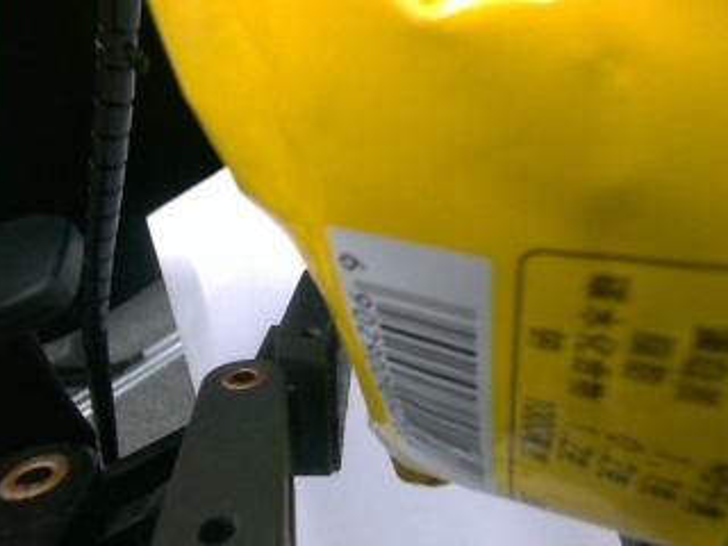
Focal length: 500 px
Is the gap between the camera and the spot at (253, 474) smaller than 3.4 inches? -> Yes
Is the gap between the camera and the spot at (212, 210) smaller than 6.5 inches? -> No
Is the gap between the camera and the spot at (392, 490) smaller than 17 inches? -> Yes
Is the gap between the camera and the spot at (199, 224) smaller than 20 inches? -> Yes
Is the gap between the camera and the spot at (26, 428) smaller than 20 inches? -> Yes
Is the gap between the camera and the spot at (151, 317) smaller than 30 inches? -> No
